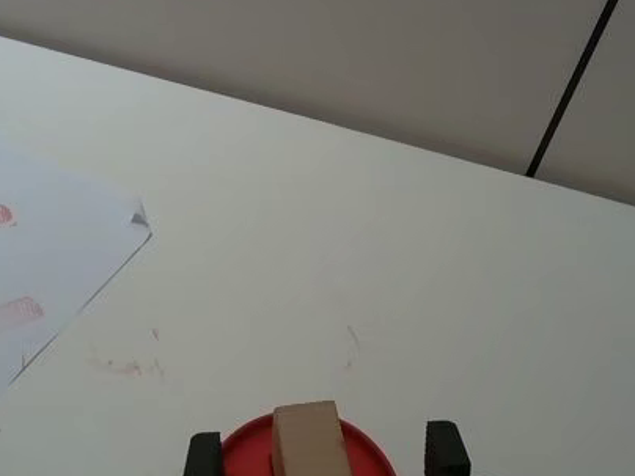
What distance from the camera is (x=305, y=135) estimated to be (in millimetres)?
352

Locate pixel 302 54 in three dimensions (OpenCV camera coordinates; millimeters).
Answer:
(-8, -102, 355)

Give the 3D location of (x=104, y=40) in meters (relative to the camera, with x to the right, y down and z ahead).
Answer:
(-0.127, -0.118, 0.377)

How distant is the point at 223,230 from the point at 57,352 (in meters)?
0.093

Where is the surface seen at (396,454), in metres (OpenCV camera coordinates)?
(0.029, 0.080, 0.223)

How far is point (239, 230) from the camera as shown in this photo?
0.951 ft

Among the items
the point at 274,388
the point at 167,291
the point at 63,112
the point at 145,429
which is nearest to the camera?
the point at 145,429

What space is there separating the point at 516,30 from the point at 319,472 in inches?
9.91

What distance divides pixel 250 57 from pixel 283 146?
0.204 feet

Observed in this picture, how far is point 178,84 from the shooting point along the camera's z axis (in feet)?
1.215

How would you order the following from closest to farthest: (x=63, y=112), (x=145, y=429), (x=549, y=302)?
(x=145, y=429) → (x=549, y=302) → (x=63, y=112)

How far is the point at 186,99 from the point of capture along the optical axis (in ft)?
1.181

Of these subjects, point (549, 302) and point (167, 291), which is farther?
point (549, 302)

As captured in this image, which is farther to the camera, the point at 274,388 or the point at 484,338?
the point at 484,338

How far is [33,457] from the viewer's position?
0.201 m

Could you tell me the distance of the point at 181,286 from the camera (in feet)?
0.857

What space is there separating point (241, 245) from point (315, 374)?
7.3 centimetres

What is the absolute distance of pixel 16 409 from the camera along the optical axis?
0.212 meters

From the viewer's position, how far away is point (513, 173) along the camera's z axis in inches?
14.02

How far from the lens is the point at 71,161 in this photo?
0.306 meters

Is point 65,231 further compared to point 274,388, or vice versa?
point 65,231

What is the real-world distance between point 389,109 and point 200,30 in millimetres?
116

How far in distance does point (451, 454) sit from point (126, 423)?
0.118 meters
